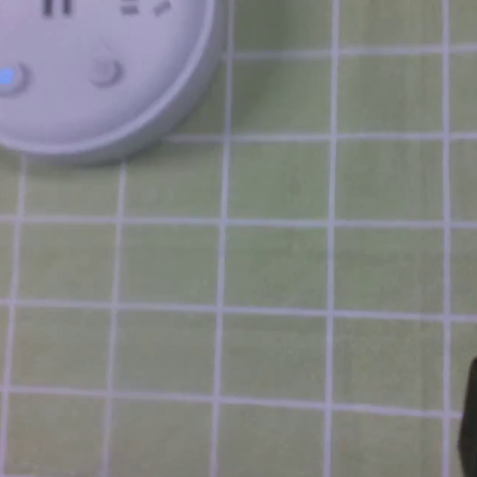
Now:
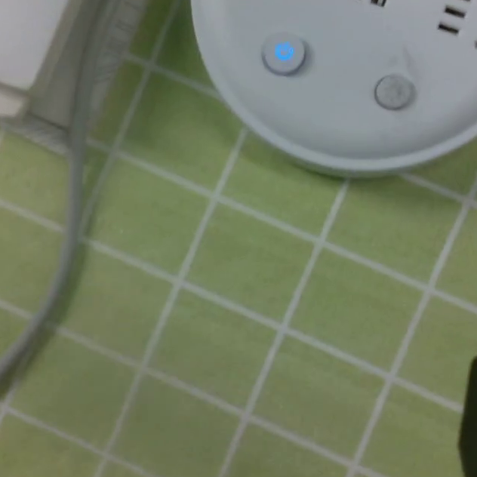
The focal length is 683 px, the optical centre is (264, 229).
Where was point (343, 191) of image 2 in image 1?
[123, 171]
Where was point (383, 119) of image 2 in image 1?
[108, 95]
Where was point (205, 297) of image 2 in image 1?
[40, 306]
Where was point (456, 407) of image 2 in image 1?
[282, 311]
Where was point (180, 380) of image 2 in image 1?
[43, 386]
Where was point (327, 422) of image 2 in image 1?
[180, 370]
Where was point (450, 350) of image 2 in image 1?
[260, 265]
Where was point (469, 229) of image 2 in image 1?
[236, 160]
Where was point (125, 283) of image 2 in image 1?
out of view
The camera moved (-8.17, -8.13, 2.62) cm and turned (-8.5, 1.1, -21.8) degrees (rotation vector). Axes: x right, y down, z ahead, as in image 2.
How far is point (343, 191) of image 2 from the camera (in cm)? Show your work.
Match in image 1: (123, 171)
Lens distortion: small
Without the rotation = (123, 171) rotated by (8.5, -1.1, 21.8) degrees = (157, 16)
Parallax in x = 157 - 343 = -186 px
Pixels from centre = 157 - 264 = -107 px
Depth = (focal length × move right - pixels from centre × move ahead) / parallax = (683 × (-8.17) - (-107) × 2.62) / (-186) = (-5580.11 - (-280.34)) / (-186) = -5299.77 / (-186) = 28.5 cm
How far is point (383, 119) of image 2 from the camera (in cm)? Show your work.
Match in image 1: (108, 95)
Lens distortion: small
Without the rotation = (108, 95) rotated by (8.5, -1.1, 21.8) degrees = (171, -67)
Parallax in x = 171 - 383 = -212 px
Pixels from centre = 171 - 264 = -93 px
Depth = (focal length × move right - pixels from centre × move ahead) / parallax = (683 × (-8.17) - (-93) × 2.62) / (-212) = (-5580.11 - (-243.66)) / (-212) = -5336.45 / (-212) = 25.2 cm
